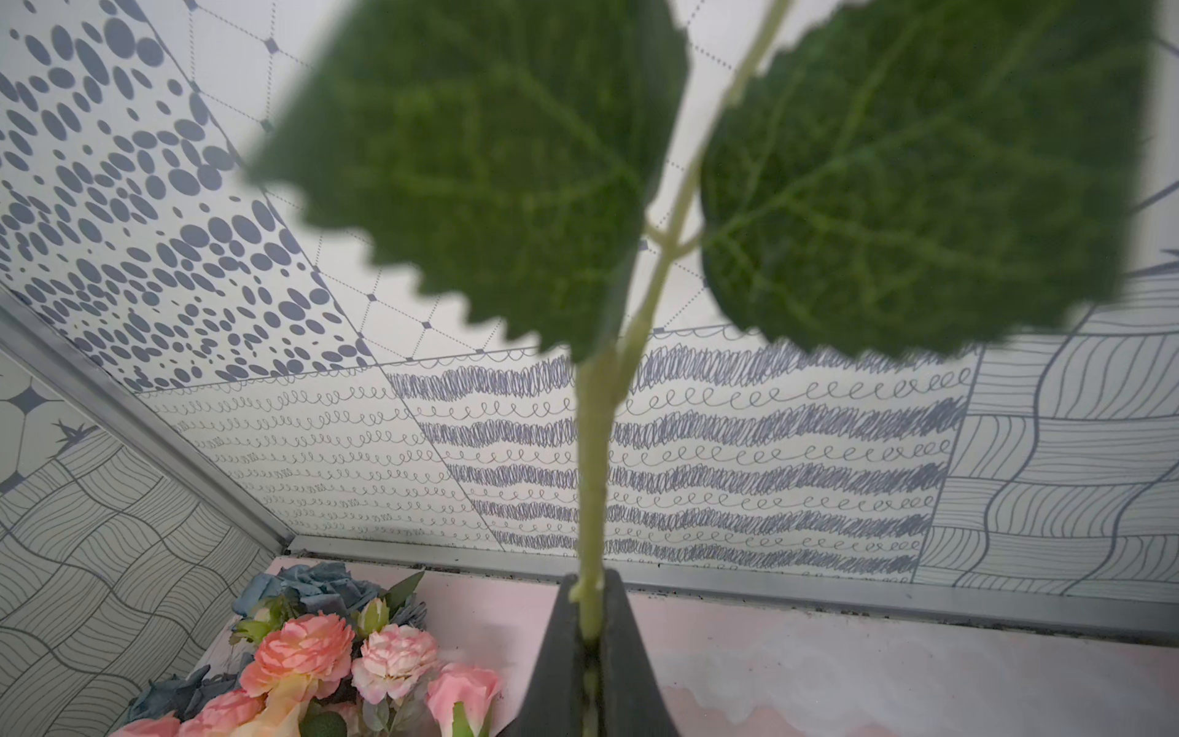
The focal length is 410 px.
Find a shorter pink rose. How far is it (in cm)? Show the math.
Pixel: (468, 686)
Endpoints: (426, 696), (490, 707)
Span in pixels = √((490 − 426)² + (707 − 696)²) = 65 px
Actual span ≈ 5.4 cm
Distance = focal length × actual span / span in pixels = 410 × 5.4 / 65 = 34.1 cm
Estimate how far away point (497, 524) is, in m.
0.468
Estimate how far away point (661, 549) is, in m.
0.418
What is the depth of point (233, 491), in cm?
56.8
